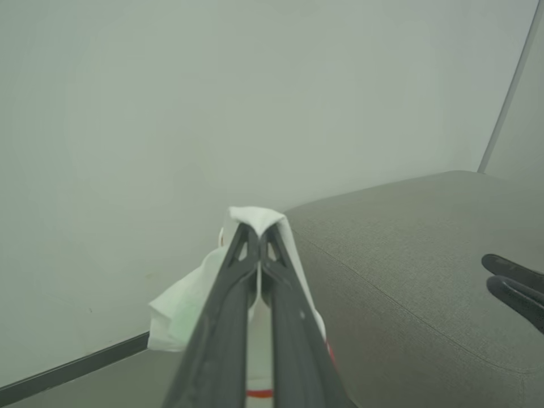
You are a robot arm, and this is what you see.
Which sits closer to the camera, the point at (x=22, y=251) or the point at (x=420, y=162), in this frame? The point at (x=22, y=251) is in front.
Which sits closer to the camera, the point at (x=485, y=118) or the point at (x=533, y=203), in this frame? The point at (x=533, y=203) is in front.
Which sits closer to the camera, the point at (x=89, y=326) or the point at (x=431, y=179), in this frame? The point at (x=89, y=326) is in front.
So how far away from us is the point at (x=358, y=300) in this picture in centimetres? No need to be exact. It's roughly 47 centimetres from the lens.
